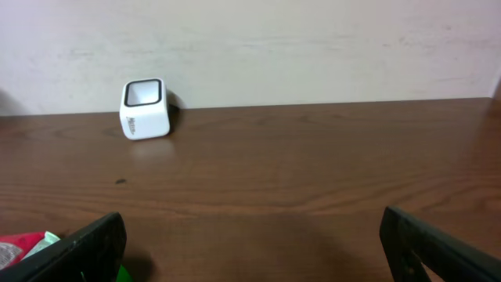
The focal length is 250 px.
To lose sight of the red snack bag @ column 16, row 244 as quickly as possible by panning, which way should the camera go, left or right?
right
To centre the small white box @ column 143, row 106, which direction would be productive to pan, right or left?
left
